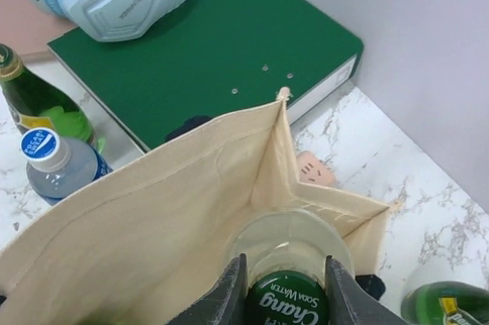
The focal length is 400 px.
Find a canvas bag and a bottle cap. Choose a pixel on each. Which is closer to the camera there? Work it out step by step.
Canvas bag: pixel (126, 252), depth ≈ 35.0 cm
Bottle cap: pixel (47, 153), depth ≈ 30.0 cm
Comparison: 30.0 < 35.0
Closer to the camera: bottle cap
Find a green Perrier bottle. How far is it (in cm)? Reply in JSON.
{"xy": [38, 104], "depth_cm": 38.6}
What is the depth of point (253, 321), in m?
0.123
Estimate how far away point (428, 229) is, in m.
0.566
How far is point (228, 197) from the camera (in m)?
0.399
